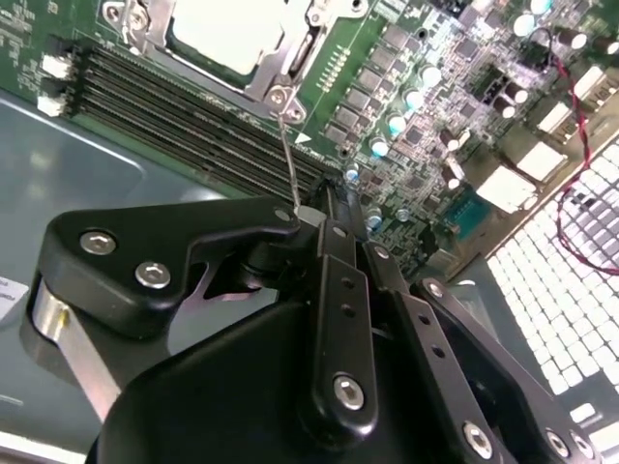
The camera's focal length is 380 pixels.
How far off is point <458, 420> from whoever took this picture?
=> roughly 6.8 cm
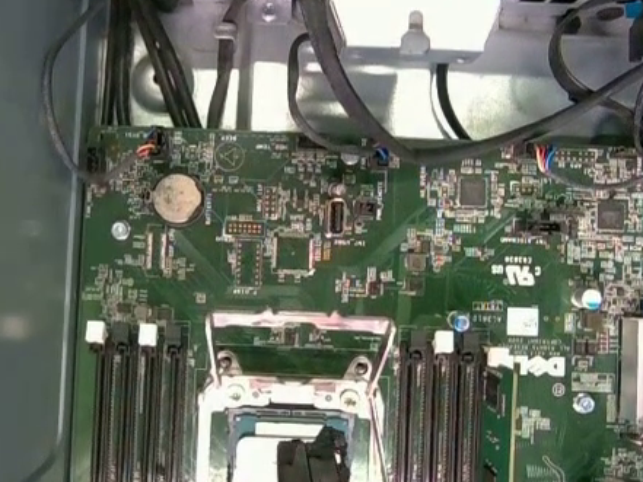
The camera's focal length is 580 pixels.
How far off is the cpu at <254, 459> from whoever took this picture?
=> roughly 23.1 cm
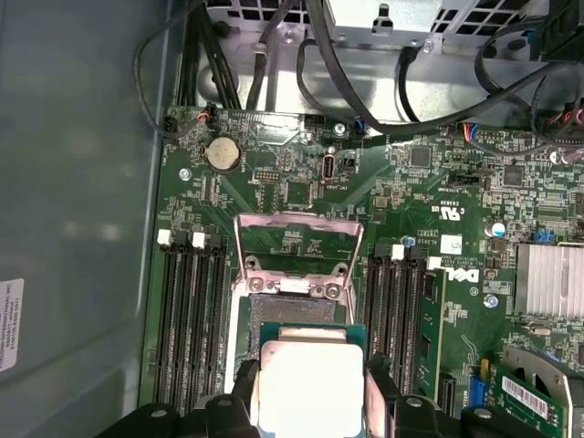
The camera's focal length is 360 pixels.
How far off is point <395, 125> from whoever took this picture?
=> roughly 21.6 cm
